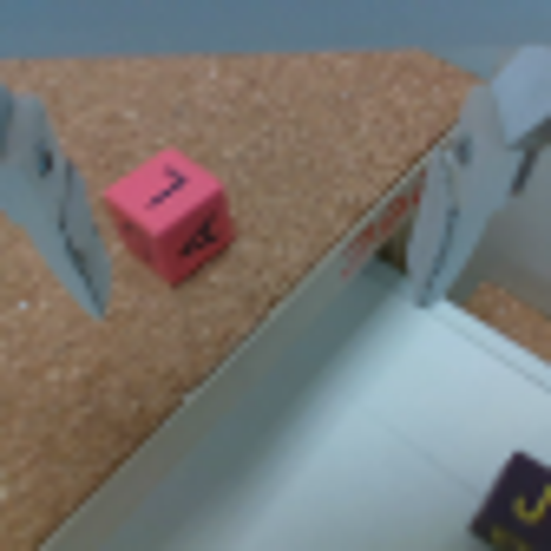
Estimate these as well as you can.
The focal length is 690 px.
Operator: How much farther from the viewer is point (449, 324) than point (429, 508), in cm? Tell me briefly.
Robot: About 6.0 centimeters further away.
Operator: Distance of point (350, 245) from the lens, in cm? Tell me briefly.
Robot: Around 30.9 centimeters.
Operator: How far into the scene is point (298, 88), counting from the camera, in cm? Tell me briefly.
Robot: About 35.4 centimeters from the camera.
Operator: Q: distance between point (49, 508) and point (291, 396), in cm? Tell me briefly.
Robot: That's roughly 16.5 centimeters.
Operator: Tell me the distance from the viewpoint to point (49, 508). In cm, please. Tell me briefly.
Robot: Close to 24.3 centimeters.
